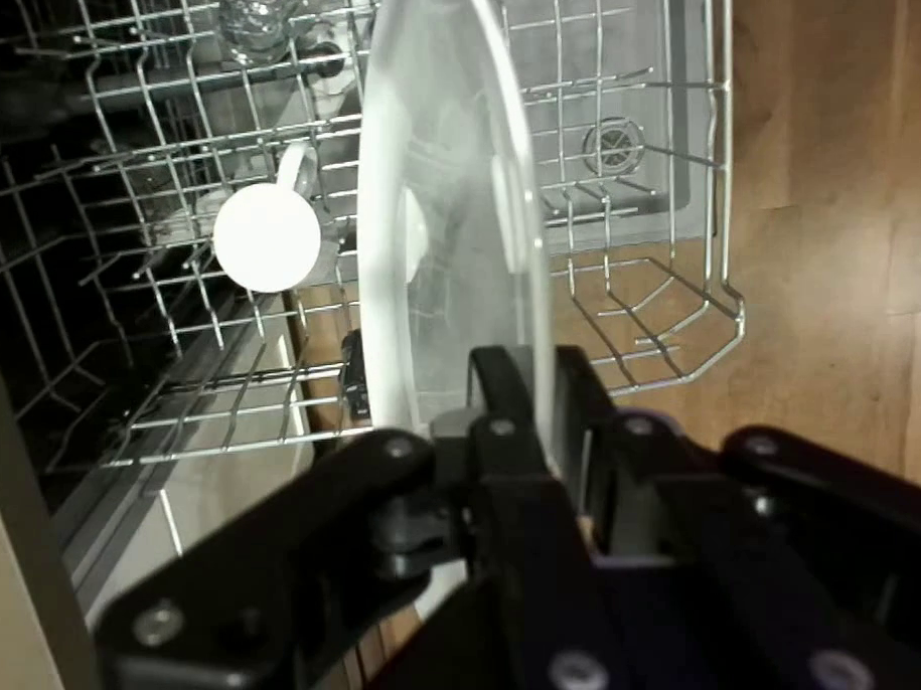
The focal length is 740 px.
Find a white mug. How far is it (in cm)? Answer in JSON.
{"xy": [272, 233], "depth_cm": 55.9}
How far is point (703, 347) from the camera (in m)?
1.332
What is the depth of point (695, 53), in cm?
58.5
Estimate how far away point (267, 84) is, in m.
0.624
